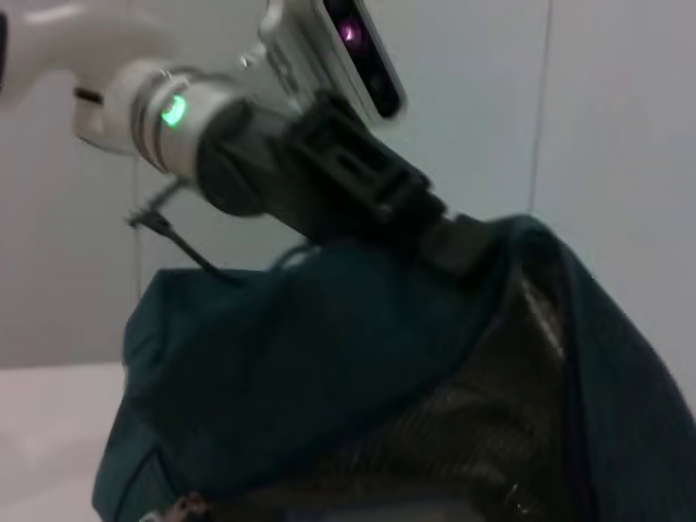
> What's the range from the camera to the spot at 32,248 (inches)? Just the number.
44.9
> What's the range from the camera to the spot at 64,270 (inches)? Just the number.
45.6
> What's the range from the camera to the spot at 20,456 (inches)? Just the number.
21.0
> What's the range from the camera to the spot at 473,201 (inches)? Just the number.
29.0
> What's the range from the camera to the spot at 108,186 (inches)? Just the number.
44.4
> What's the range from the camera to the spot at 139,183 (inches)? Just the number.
44.7
